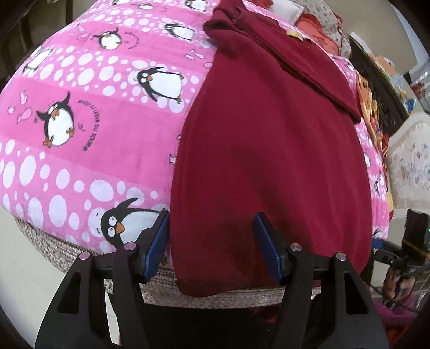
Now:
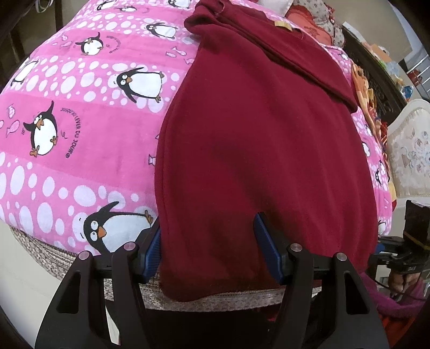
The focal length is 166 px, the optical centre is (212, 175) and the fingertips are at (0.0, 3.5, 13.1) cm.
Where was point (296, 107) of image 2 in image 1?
[306, 117]
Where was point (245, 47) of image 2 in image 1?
[261, 55]
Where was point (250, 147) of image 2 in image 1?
[264, 152]
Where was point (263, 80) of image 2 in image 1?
[277, 89]
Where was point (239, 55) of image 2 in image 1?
[255, 63]
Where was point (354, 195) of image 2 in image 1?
[354, 203]
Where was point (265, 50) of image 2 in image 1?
[278, 59]
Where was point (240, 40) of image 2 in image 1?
[255, 48]
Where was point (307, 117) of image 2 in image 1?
[315, 127]
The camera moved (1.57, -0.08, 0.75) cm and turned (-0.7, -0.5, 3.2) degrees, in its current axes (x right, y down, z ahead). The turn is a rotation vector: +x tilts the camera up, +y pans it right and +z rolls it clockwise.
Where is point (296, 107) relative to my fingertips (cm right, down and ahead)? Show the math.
Match in image 1: (306, 117)
Lens distortion: too large to triangulate
Depth ≈ 16.9 cm
Right of the camera ≈ 10.1 cm
Down from the camera ≈ -8.3 cm
Offset = (right, down, depth) − fingertips = (10.1, -8.3, 16.9) − (0.0, 3.5, 13.1) = (10.1, -11.8, 3.8) cm
Between the fingers? no
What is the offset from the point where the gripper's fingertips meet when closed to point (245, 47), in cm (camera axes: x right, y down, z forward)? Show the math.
Match in image 1: (261, 55)
Lens distortion: too large to triangulate
Depth ≈ 17.0 cm
Right of the camera ≈ 4.4 cm
Down from the camera ≈ -17.3 cm
Offset = (right, down, depth) − fingertips = (4.4, -17.3, 17.0) − (0.0, 3.5, 13.1) = (4.4, -20.8, 3.9) cm
Between the fingers? no
